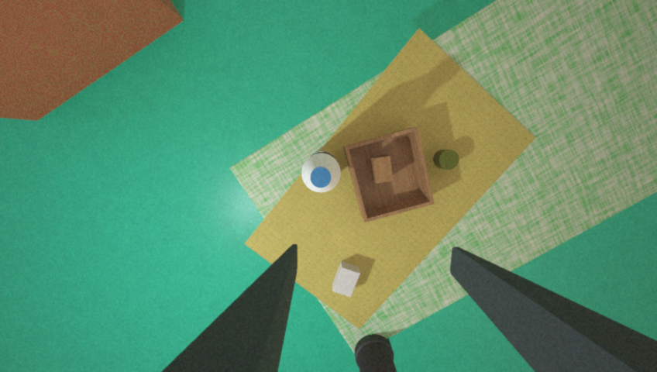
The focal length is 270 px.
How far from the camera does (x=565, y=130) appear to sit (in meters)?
0.56

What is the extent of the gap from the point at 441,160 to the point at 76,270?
6.310ft

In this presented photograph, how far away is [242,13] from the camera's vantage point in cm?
127.1

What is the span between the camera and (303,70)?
131.5 centimetres

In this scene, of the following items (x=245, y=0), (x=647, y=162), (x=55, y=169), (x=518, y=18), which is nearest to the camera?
(x=518, y=18)

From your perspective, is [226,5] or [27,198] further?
[27,198]

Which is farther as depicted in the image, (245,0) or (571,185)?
(245,0)

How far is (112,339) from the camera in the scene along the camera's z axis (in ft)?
5.03

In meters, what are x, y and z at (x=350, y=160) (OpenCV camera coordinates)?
(0.042, -0.049, 0.510)

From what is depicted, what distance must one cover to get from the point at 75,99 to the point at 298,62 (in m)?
1.12

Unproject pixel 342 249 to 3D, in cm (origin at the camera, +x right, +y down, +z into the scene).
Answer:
(3.0, 14.0, 59.4)

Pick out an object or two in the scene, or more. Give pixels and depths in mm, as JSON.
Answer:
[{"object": "cap", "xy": [445, 159], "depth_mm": 534}, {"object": "bottle", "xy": [321, 173], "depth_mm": 381}, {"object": "block", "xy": [381, 168], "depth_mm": 517}, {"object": "bin", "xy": [405, 174], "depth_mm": 566}]

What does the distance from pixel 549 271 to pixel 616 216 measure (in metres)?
0.45

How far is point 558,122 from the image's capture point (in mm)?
558

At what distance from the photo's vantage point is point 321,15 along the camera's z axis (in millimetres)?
1276

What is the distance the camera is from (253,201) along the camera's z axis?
0.58 meters

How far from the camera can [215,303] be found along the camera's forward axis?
59.31 inches

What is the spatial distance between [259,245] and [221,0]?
49.48 inches
